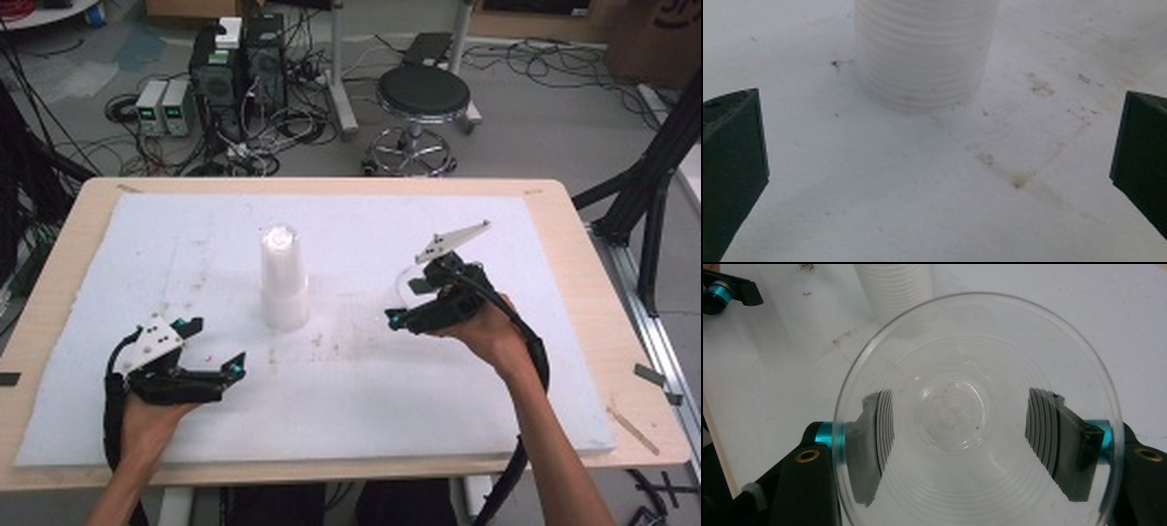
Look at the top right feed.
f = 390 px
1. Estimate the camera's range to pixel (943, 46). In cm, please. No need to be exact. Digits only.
18
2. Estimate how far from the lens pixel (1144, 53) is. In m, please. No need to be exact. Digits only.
0.27
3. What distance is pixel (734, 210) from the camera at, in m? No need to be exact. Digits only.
0.08
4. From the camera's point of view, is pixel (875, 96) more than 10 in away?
no
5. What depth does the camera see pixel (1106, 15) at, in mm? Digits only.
308
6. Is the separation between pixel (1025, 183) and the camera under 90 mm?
no
